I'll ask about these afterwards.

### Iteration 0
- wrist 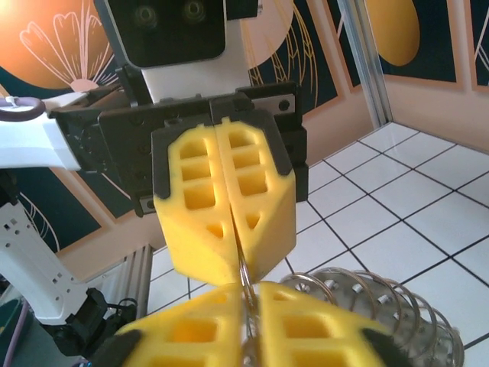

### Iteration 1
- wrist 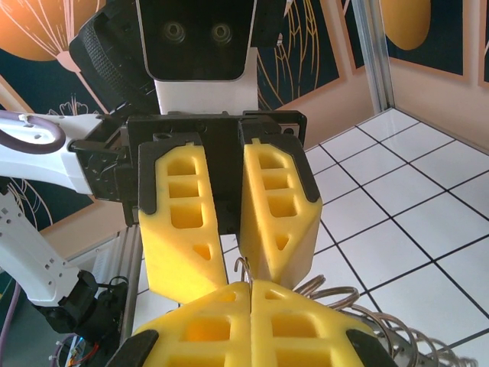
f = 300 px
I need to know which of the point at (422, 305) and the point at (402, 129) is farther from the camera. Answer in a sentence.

Comparing the point at (422, 305) with the point at (402, 129), the object at greater depth is the point at (402, 129).

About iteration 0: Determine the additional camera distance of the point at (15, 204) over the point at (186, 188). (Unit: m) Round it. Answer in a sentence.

The extra depth of the point at (15, 204) over the point at (186, 188) is 0.29 m.

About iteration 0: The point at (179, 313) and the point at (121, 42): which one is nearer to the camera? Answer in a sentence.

Depth-wise, of the point at (179, 313) and the point at (121, 42), the nearer is the point at (179, 313).

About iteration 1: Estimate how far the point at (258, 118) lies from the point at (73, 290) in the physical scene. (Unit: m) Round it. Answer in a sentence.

The point at (73, 290) and the point at (258, 118) are 0.50 m apart.

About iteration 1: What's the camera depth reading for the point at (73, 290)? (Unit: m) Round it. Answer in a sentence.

Along the camera's viewing axis, the point at (73, 290) is 0.50 m out.

